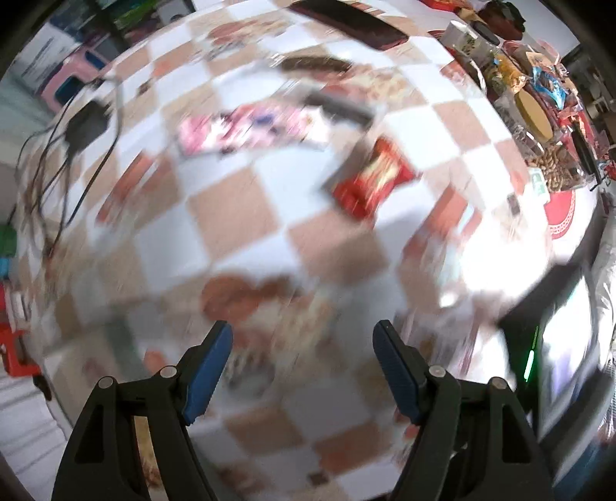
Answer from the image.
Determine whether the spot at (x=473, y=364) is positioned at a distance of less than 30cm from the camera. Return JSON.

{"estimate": true}

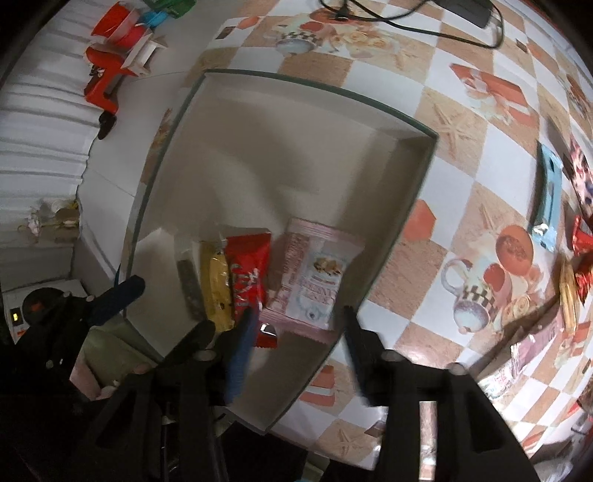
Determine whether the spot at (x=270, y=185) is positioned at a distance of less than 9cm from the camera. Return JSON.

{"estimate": false}

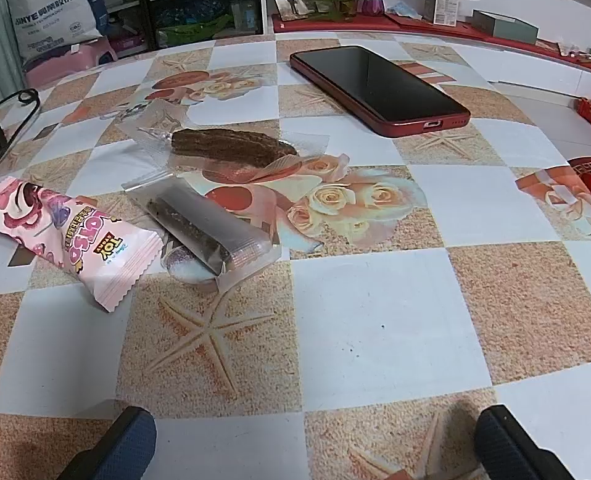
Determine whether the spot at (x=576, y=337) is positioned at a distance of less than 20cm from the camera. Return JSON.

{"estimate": true}

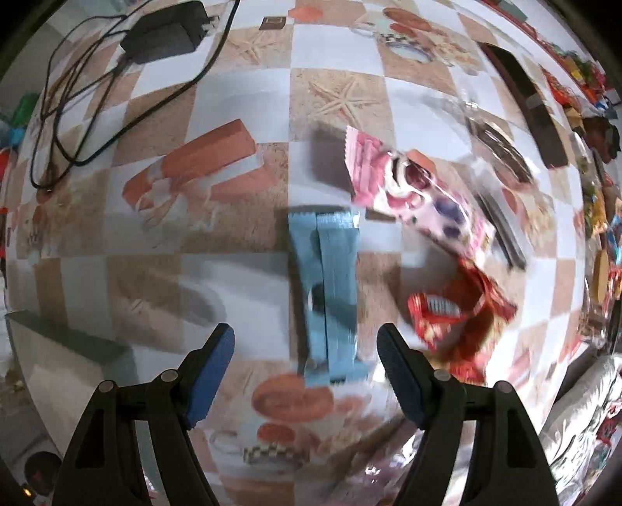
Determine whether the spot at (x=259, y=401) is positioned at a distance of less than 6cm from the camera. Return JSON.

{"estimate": false}

